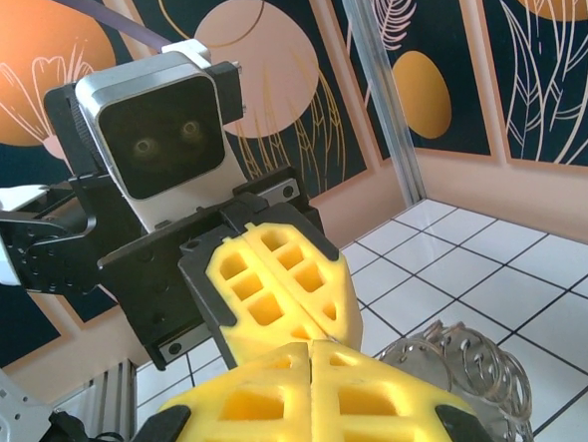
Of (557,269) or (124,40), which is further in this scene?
(124,40)

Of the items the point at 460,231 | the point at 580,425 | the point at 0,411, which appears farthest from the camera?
the point at 460,231

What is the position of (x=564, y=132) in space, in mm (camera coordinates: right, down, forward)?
(383, -125, 543)

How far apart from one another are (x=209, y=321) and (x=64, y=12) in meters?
0.691

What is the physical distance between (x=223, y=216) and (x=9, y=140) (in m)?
0.648

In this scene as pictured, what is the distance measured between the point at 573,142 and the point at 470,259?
0.227 metres

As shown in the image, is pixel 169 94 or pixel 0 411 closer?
pixel 169 94

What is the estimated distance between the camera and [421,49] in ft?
2.337

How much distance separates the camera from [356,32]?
797mm

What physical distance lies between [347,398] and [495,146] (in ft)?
2.311

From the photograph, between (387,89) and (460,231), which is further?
(387,89)

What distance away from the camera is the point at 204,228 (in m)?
0.169

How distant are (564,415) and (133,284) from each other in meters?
0.430

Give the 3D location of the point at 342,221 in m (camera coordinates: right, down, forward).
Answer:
(0.111, 0.000, 0.897)

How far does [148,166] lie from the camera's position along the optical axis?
0.141 meters

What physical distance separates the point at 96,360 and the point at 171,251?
739 mm

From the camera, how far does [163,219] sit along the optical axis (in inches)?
6.85

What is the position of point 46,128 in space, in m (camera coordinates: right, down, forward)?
(-0.408, -0.153, 0.651)

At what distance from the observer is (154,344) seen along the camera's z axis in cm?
17.7

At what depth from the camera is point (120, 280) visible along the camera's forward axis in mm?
156

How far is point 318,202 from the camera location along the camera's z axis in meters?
0.866

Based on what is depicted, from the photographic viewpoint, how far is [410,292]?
63.0 cm

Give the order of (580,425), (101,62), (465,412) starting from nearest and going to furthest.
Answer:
(465,412) → (580,425) → (101,62)
